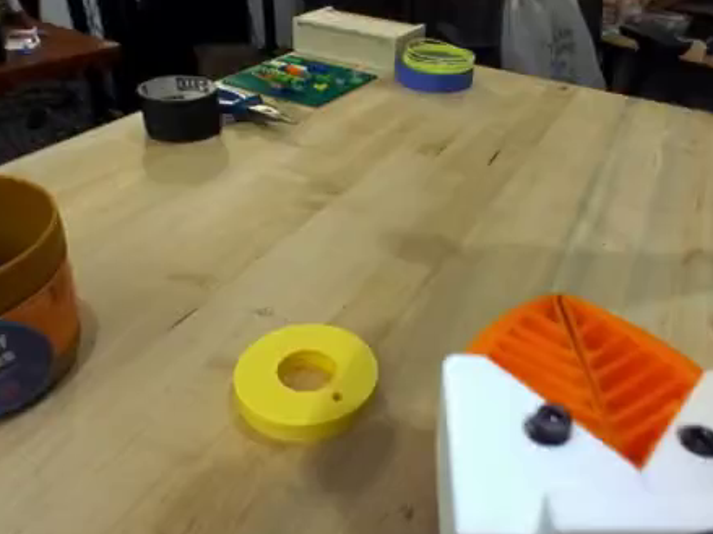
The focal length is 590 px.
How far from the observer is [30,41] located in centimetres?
130.9

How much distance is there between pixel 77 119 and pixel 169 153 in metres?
2.685

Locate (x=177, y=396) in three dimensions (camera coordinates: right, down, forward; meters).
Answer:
(-0.109, 0.080, 0.376)

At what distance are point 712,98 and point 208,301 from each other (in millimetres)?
1968

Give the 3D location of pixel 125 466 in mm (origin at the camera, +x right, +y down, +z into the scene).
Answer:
(-125, 109, 335)

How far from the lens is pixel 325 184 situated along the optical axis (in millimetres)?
617

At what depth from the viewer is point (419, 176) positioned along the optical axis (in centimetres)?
63.8

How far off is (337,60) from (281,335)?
0.668 meters

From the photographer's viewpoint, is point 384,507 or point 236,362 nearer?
point 384,507

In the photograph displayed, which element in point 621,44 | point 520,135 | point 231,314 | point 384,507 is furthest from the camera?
point 621,44

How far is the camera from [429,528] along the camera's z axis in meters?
0.302

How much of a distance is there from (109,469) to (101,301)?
15.7cm

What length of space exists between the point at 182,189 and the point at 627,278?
42.4 cm

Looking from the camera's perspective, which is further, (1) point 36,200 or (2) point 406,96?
(2) point 406,96

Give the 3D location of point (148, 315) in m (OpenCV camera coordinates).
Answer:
(-0.148, 0.035, 0.440)

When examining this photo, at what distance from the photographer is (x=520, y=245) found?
1.731 ft

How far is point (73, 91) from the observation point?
3302 millimetres

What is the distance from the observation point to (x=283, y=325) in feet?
1.420

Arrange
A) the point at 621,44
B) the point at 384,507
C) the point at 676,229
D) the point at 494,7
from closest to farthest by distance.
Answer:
the point at 384,507 < the point at 676,229 < the point at 494,7 < the point at 621,44

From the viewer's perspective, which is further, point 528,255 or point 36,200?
point 528,255

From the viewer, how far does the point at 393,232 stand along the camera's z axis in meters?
0.542

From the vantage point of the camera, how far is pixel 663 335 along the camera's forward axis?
16.78 inches

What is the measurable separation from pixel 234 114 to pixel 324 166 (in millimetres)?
164
